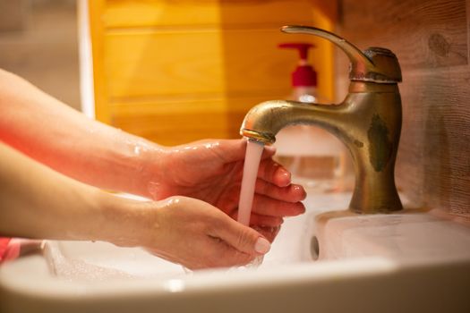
Give an estimate of the overall length of the soap bottle. Round it.
17 centimetres.
Can you tell whether the soap bottle is broader than 4.5 centimetres?
Yes.
What length does the brass faucet have? Round it.
19 centimetres.
From the brass faucet located at column 349, row 121, how far is the soap bottle located at column 310, row 140? Round it.
19 centimetres.
